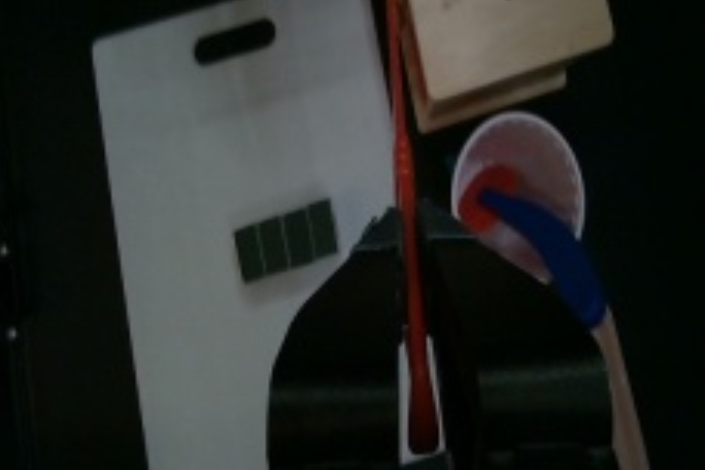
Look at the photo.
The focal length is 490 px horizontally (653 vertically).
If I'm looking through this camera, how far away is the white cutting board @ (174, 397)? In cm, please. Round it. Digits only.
45
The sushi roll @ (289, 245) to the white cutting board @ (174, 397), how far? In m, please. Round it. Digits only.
0.15
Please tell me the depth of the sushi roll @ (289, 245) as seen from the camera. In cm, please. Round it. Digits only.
46
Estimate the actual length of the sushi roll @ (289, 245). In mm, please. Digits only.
94
